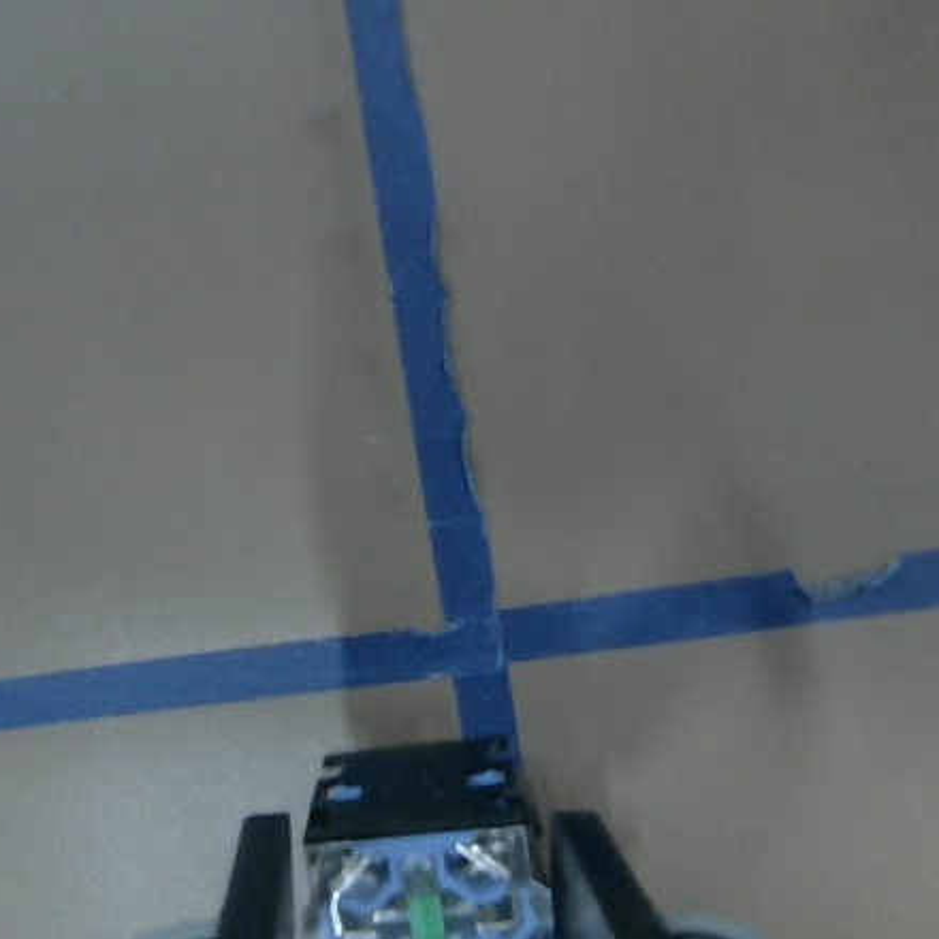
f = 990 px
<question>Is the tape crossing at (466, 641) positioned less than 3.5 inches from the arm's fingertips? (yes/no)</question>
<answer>Yes</answer>
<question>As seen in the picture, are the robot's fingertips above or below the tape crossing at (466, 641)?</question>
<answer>Below</answer>
